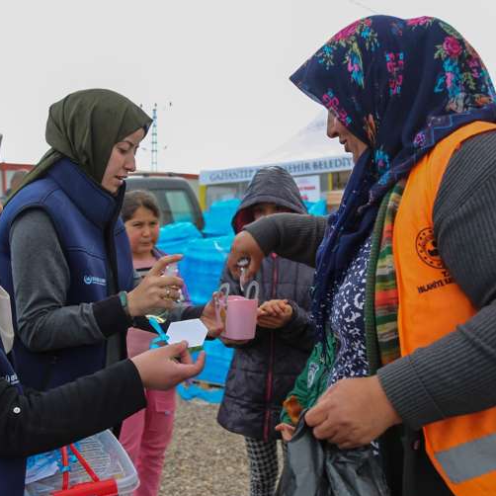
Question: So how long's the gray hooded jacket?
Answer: 2.6 feet

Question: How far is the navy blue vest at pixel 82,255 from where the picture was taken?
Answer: 6.0 feet

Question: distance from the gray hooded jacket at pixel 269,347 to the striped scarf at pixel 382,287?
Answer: 3.7 feet

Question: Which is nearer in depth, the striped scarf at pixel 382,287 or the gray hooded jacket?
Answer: the striped scarf

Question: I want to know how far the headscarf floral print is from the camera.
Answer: 4.5 feet

